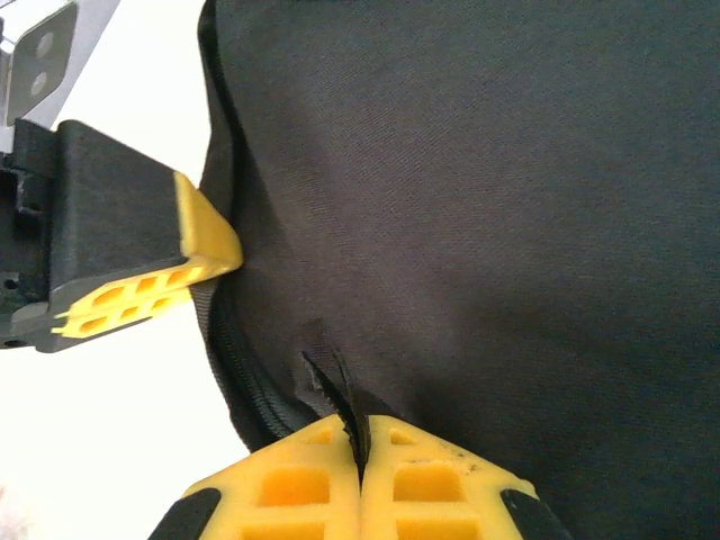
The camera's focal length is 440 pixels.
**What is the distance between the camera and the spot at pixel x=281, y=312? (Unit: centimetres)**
15.2 cm.

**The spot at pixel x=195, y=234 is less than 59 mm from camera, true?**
No.

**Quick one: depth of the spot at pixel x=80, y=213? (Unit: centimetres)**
12.2 cm.

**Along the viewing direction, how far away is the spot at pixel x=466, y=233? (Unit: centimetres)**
12.1 cm.

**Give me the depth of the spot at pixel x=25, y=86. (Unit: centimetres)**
16.5 cm.

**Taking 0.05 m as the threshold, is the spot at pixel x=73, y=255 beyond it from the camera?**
Yes.

